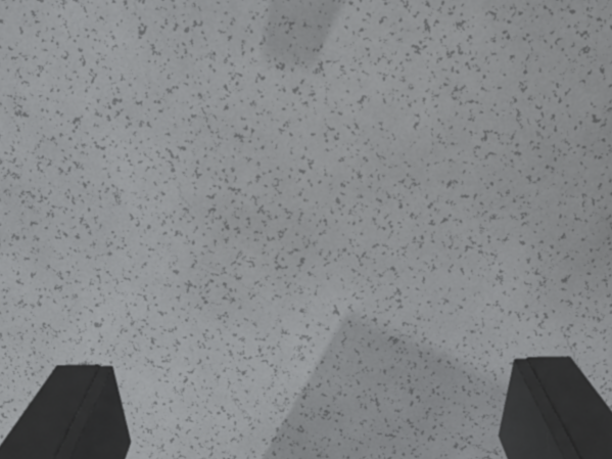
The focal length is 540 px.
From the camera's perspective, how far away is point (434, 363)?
13.2 cm

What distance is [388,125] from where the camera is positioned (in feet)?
0.390

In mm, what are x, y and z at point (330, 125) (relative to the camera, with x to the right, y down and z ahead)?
(5, -23, 120)

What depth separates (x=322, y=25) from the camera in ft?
0.376

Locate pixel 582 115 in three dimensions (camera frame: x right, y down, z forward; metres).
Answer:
(0.060, -0.025, 0.115)

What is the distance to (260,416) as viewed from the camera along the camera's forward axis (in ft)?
0.459

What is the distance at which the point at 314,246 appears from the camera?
12.7cm

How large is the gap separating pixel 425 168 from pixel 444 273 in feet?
0.084

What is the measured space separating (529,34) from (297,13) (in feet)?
0.161

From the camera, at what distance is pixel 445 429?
0.137 meters

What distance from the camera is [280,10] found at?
11.4 centimetres

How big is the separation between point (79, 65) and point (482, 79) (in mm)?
89

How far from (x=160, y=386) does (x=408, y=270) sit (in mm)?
71

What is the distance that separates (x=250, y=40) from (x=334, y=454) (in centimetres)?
10.5

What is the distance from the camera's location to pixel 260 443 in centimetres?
14.2

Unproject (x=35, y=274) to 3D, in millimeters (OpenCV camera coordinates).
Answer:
(-68, 11, 134)

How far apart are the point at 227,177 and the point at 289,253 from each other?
0.076 ft

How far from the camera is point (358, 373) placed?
0.135 meters
